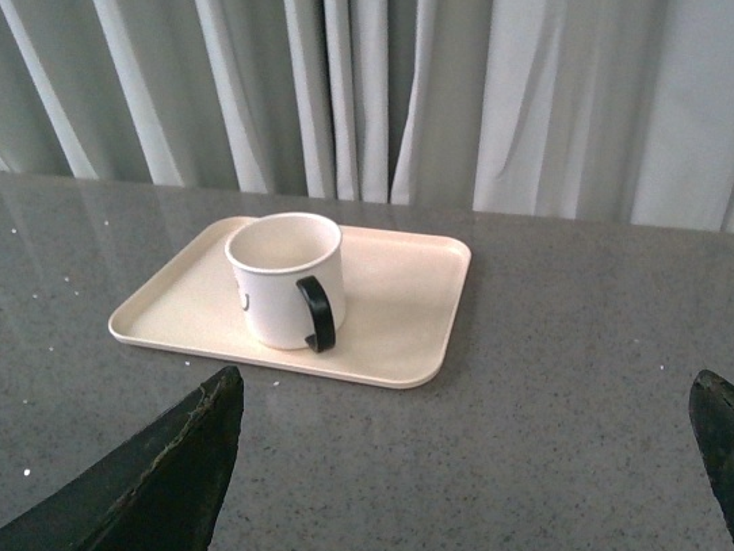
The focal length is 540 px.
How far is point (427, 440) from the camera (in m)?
0.383
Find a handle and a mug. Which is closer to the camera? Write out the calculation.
Handle: at (321, 341), depth ≈ 42.5 cm
Mug: at (285, 256), depth ≈ 49.4 cm
Depths: 42.5 < 49.4
Closer: handle
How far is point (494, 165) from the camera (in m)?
0.632
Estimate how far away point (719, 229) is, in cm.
62.7
